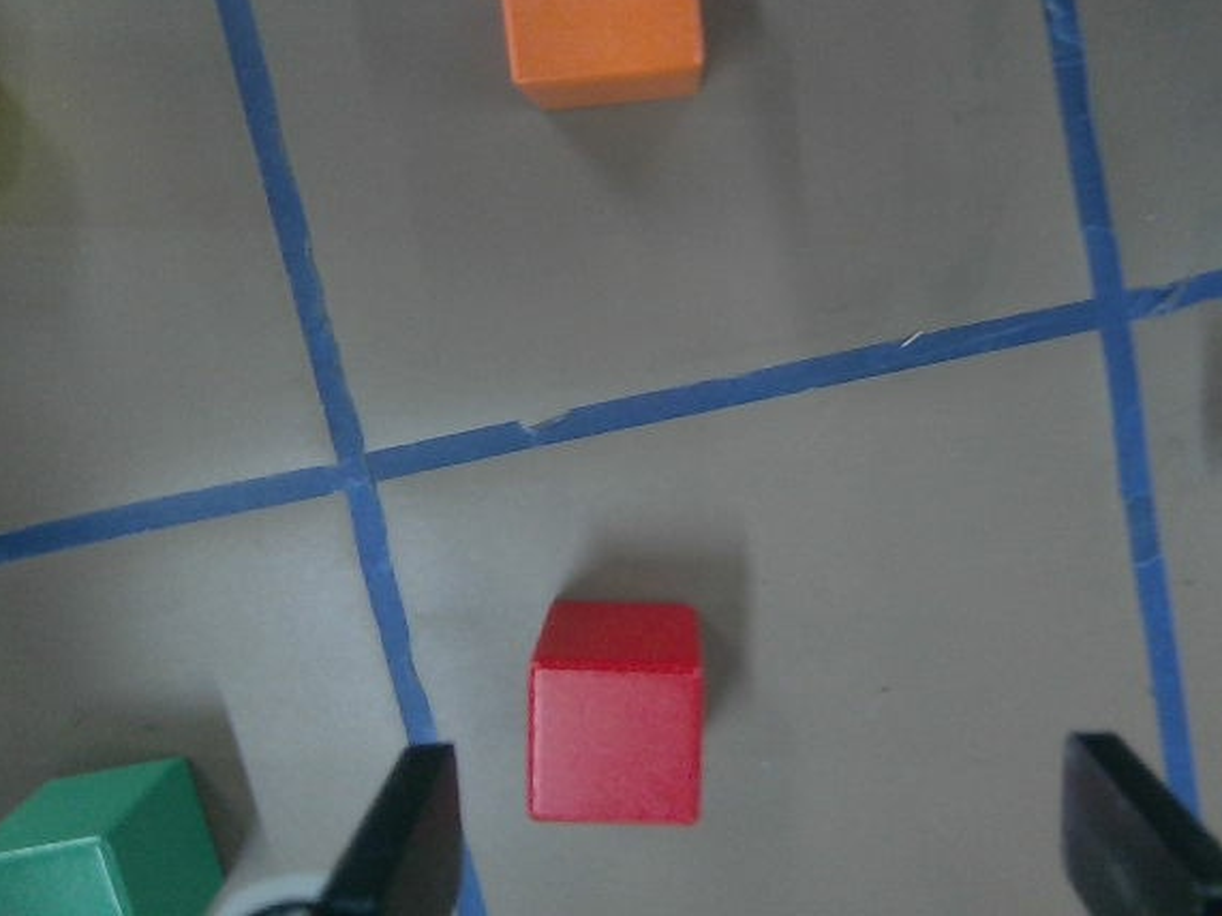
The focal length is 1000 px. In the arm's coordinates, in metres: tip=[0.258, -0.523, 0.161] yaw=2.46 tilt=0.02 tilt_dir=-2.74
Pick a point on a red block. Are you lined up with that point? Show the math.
Red block: at (617, 675)
Spot straight below the gripper: (713, 536)
Error right in the image ≈ -0.029 m
Error up in the image ≈ -0.028 m
Image right, in the arm's axes = (cos(yaw), sin(yaw)) = (cos(2.46), sin(2.46)) = (-0.777, 0.630)
Image up, in the arm's axes = (-sin(yaw), cos(yaw)) = (-0.630, -0.777)
Move = error right * image right + error up * image up = -0.029 * (-0.777, 0.630) + (-0.028) * (-0.630, -0.777) = (0.040, 0.003) m
Goal = tip + move = (0.258, -0.523) + (0.040, 0.003) = (0.298, -0.520) m
Distance to move = sqrt(0.040^2 + 0.003^2) = 0.040 m
Lined up (within 0.02 m)? 0.040 >= 0.02, so no
